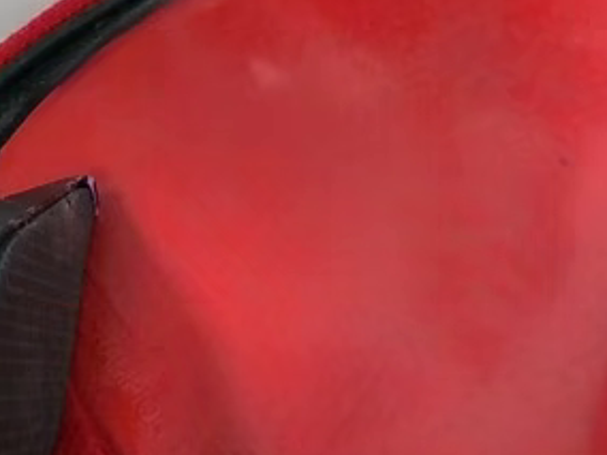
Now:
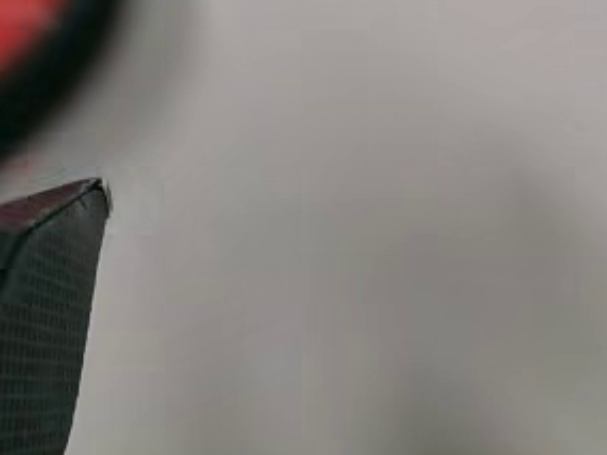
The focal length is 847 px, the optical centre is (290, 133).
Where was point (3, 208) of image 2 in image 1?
on the gripper
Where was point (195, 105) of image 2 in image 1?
out of view
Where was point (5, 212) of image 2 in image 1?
on the gripper
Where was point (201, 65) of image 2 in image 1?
out of view
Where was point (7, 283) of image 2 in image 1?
on the gripper
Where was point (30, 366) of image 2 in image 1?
on the gripper
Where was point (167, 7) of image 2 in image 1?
out of view
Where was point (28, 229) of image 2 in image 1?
on the gripper
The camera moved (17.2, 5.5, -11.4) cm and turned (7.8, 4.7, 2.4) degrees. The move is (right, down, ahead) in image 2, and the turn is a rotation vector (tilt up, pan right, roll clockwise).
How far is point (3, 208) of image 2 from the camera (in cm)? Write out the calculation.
Match in image 1: it moves with the camera, so can't triangulate
Depth ≈ 8.9 cm
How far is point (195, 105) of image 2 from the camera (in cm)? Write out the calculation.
Match in image 1: out of view, so can't triangulate
Depth ≈ 21.8 cm
